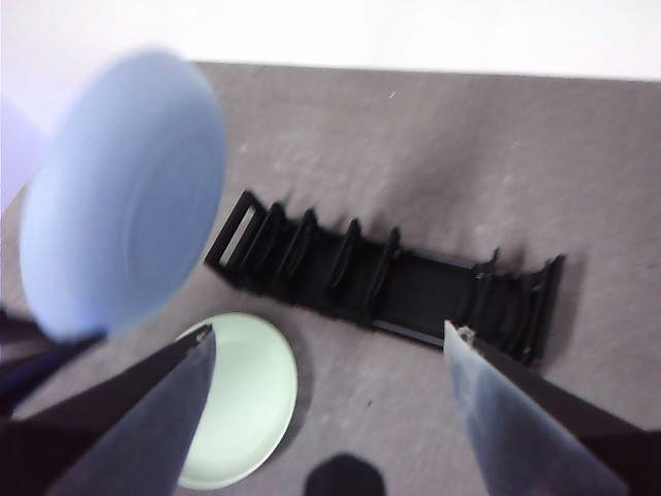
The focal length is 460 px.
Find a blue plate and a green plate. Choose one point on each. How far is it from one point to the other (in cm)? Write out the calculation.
Blue plate: at (125, 190), depth ≈ 27.4 cm
Green plate: at (243, 397), depth ≈ 56.7 cm
Gap across the image ≈ 21.7 cm
Depth gap = 56.7 - 27.4 = 29.3 cm
Total distance = √(gap across the image² + depth gap²) = √(21.7² + 29.3²) = 36.5 cm
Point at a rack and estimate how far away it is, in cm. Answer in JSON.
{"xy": [382, 273], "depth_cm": 57.0}
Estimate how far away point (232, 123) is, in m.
0.816
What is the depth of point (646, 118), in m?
0.606
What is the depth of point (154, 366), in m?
0.099
